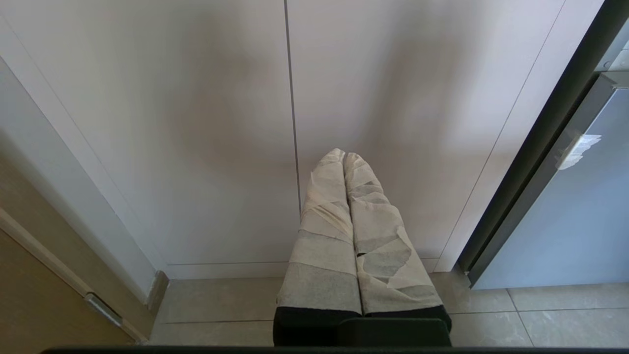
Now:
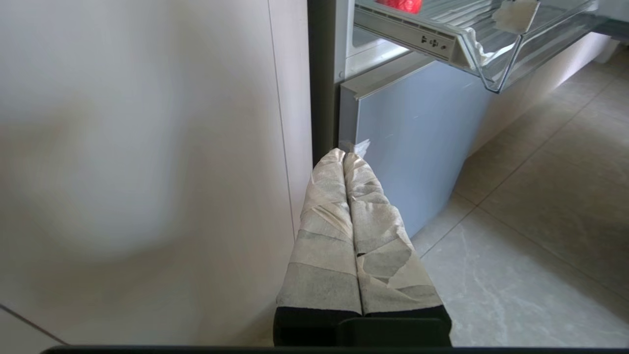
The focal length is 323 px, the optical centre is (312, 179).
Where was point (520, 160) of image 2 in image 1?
out of view
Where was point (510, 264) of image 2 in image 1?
[615, 307]
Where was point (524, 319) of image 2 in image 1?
out of view
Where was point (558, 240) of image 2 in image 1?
out of view
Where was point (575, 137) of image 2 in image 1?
out of view
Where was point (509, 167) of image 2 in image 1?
out of view
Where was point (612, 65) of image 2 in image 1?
out of view
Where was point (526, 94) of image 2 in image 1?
out of view
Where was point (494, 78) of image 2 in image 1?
out of view
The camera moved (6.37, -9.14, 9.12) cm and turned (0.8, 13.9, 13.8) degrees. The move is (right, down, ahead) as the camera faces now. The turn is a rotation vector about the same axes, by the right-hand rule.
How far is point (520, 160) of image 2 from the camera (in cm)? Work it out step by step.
Match in image 1: out of view, so can't triangulate
Depth ≈ 152.8 cm
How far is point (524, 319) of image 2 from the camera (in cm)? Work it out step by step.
Match in image 1: out of view, so can't triangulate
Depth ≈ 102.2 cm
